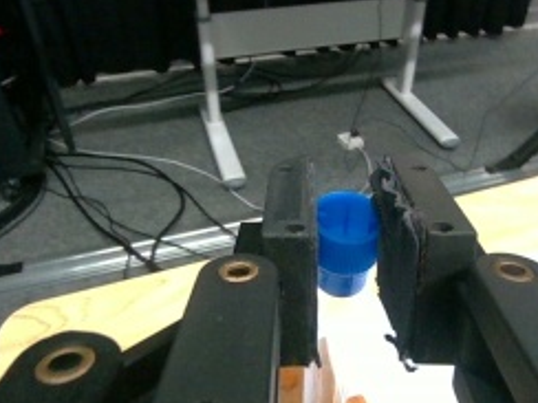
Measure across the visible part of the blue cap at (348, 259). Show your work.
Real span ~ 2.2 cm
Opposite edges: (348, 192), (348, 296)
Apparent span = 296 - 192 = 104 px
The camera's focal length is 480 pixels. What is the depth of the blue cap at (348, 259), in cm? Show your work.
Distance from the camera = focal length * real span / apparent span = 480 * 2.2 / 104 = 10.2 cm
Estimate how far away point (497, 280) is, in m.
0.067
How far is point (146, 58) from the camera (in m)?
1.979
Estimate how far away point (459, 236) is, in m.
0.074
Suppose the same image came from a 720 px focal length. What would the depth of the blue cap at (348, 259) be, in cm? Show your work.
Distance from the camera = focal length * real span / apparent span = 720 * 2.2 / 104 = 15.2 cm
